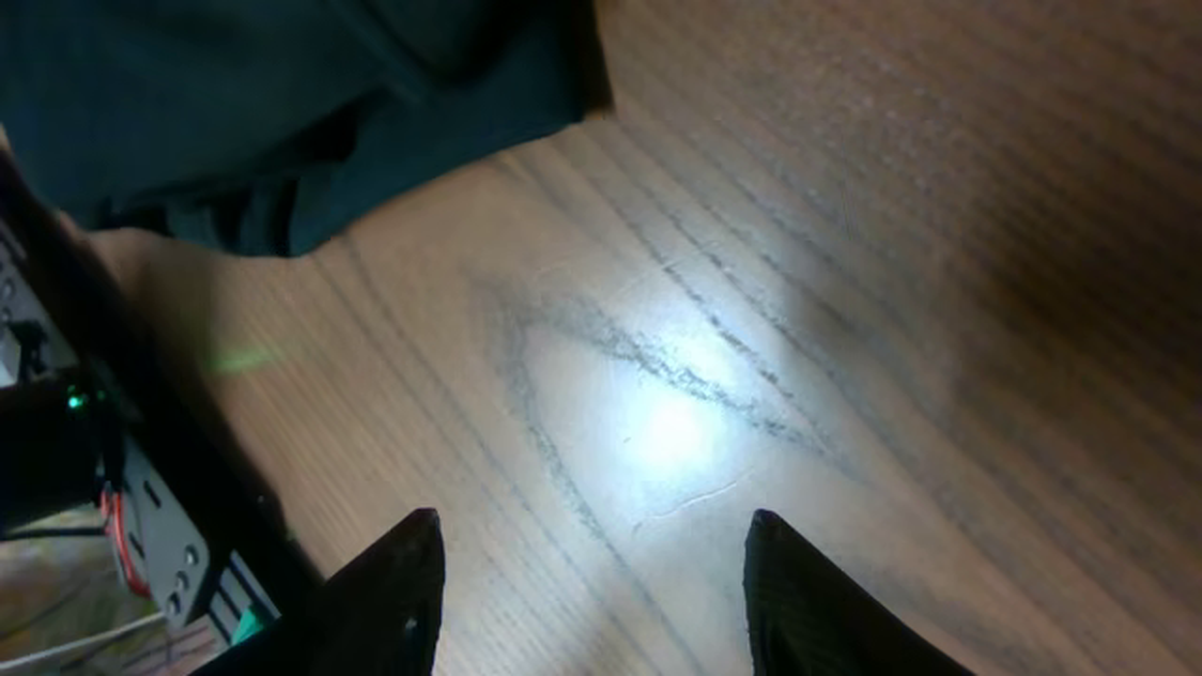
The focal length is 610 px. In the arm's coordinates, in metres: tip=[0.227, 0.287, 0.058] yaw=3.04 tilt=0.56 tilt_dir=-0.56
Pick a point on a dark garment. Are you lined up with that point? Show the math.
Dark garment: pixel (218, 121)
Where the gripper would land: (731, 427)
Gap right in the image: about -0.148 m
Gap up in the image: about 0.079 m
Image right, in the arm's axes = (cos(yaw), sin(yaw)) = (cos(3.04), sin(3.04)) = (-0.995, 0.101)
Image up, in the arm's axes = (-sin(yaw), cos(yaw)) = (-0.101, -0.995)
Move = gap right * image right + gap up * image up = -0.148 * (-0.995, 0.101) + 0.079 * (-0.101, -0.995) = (0.139, -0.094) m
Target = tip + move = (0.227, 0.287) + (0.139, -0.094) = (0.366, 0.193) m
Distance to move = sqrt(0.139^2 + (-0.094)^2) = 0.168 m
Lined up (within 0.02 m)? 0.168 >= 0.02, so no
